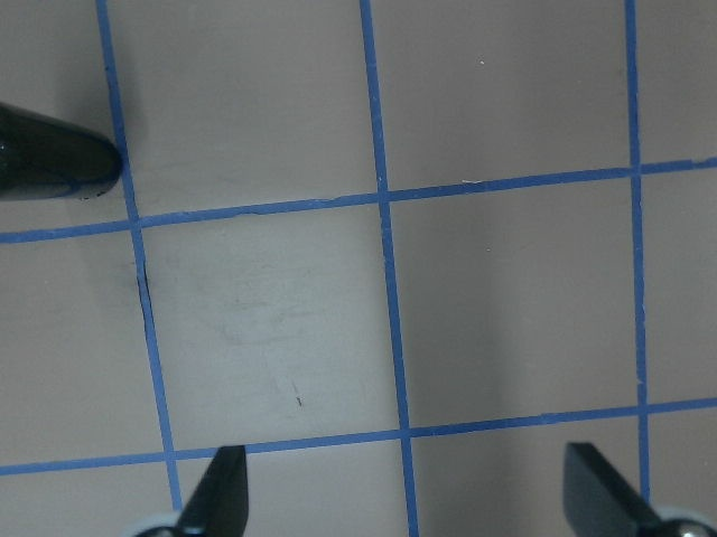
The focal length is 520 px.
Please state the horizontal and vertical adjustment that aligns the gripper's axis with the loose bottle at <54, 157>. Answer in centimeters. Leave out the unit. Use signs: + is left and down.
(24.3, -11.8)
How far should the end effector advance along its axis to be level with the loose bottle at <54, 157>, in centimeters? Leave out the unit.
24.1
